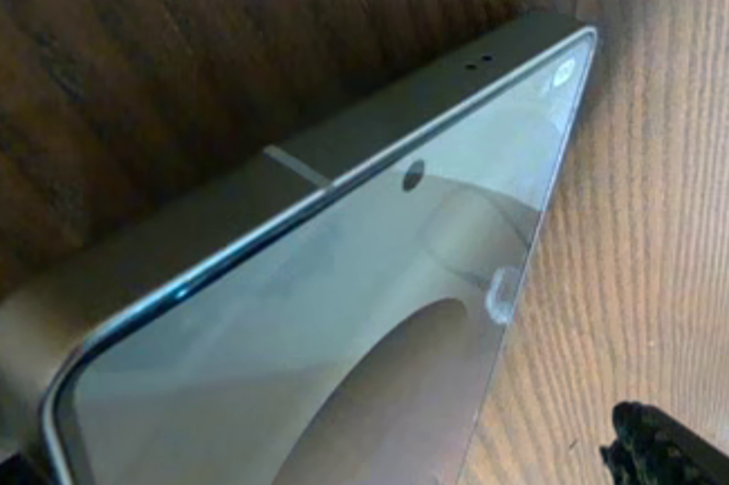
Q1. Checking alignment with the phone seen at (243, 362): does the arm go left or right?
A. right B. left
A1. B

